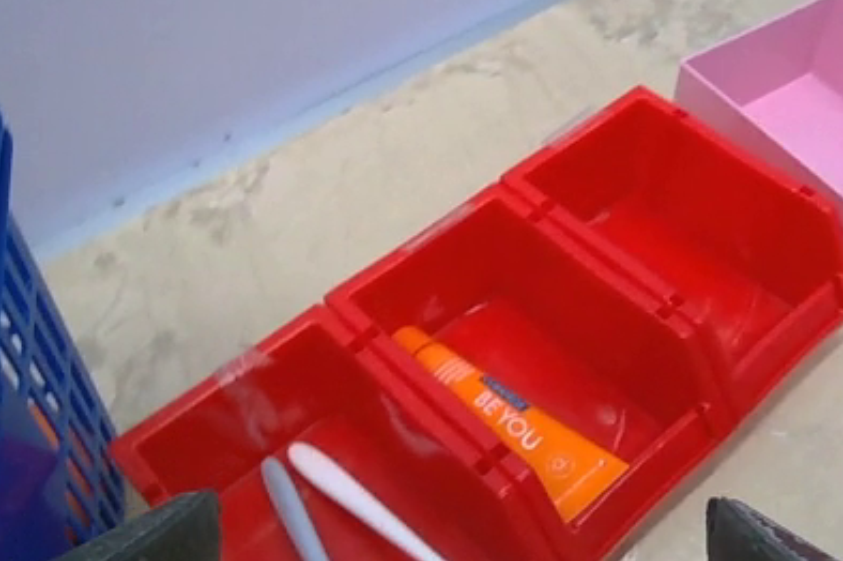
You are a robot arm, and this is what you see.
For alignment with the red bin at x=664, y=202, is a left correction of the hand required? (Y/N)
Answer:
N
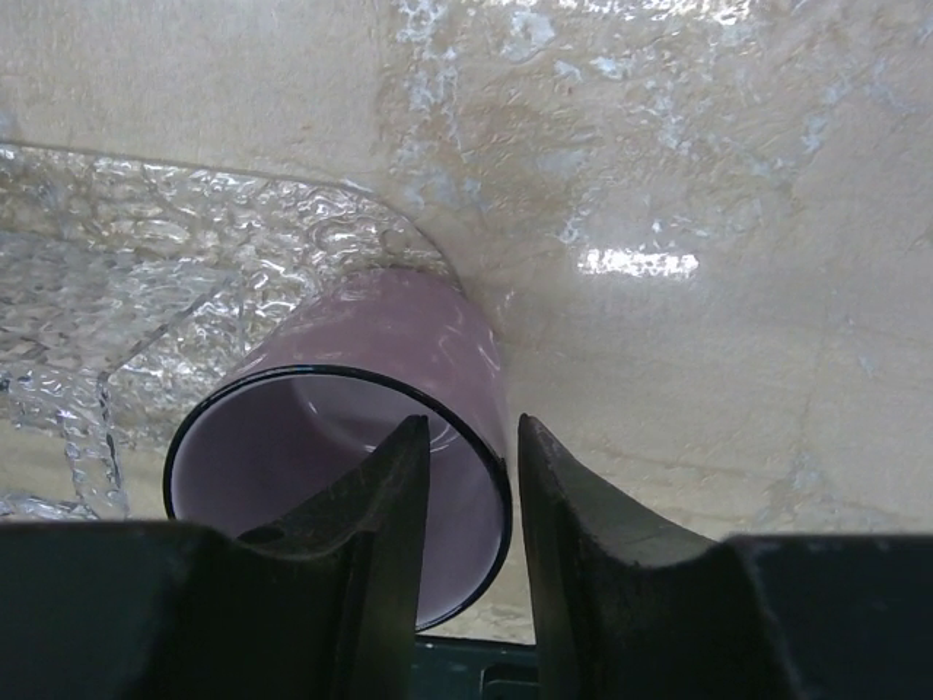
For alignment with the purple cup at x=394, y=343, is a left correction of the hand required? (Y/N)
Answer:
Y
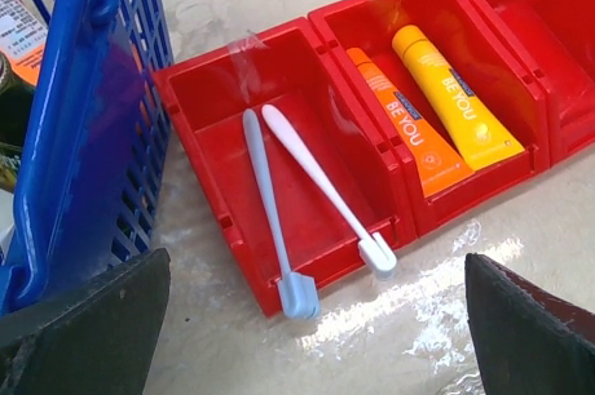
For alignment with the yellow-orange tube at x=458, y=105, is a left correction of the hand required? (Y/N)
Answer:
N
